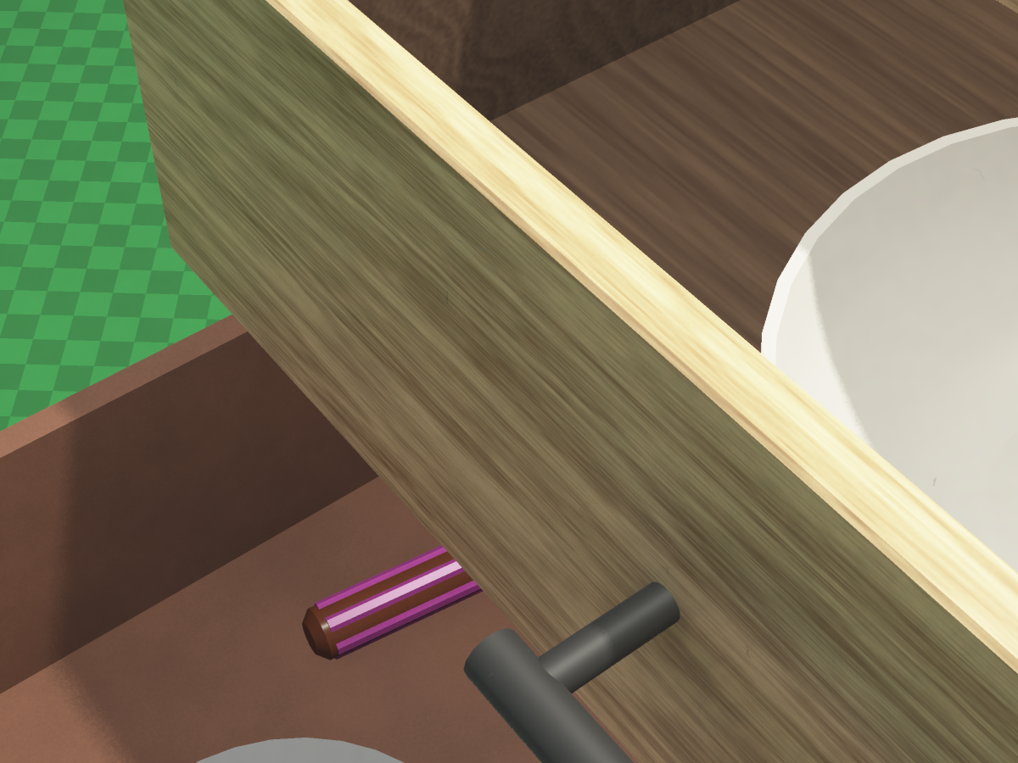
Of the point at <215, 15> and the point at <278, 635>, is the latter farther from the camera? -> yes
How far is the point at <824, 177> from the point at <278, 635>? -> 205 millimeters
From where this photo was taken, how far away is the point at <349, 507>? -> 521 millimeters
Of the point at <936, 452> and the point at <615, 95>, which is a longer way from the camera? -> the point at <615, 95>
